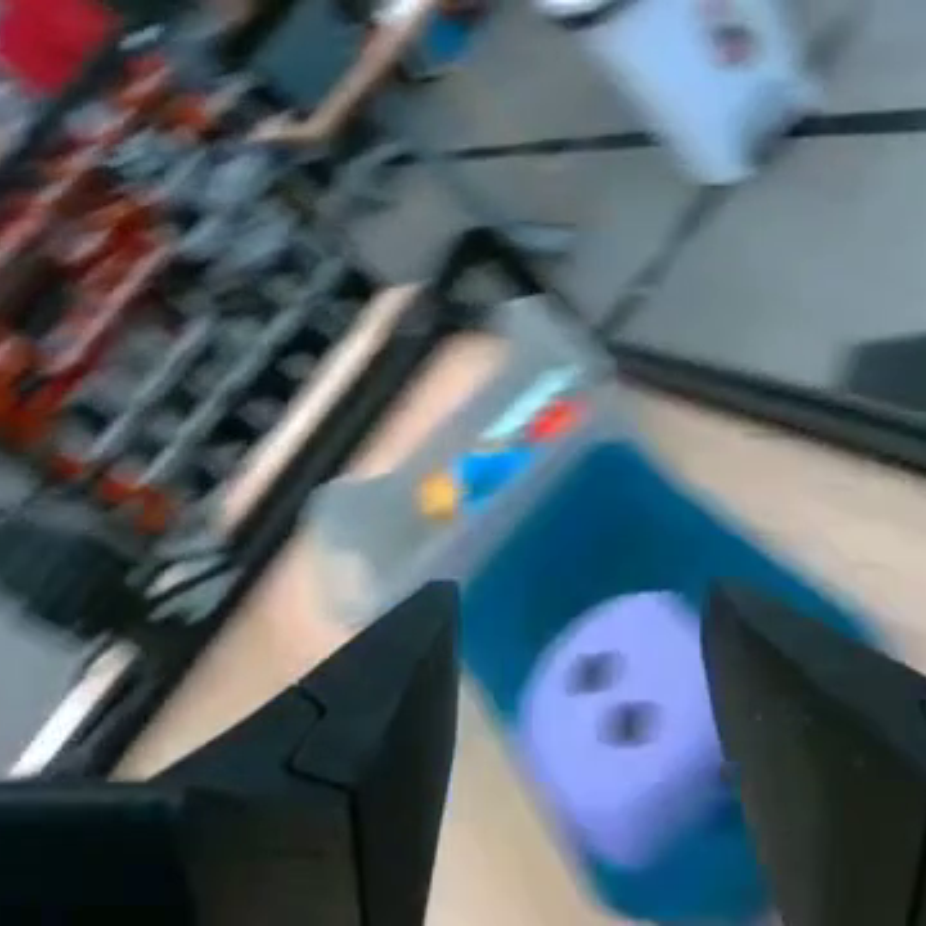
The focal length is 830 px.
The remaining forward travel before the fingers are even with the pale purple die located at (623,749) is 12.7 centimetres.
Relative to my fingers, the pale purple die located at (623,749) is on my right.
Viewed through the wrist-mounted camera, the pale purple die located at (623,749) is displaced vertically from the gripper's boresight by 12.8 centimetres down.
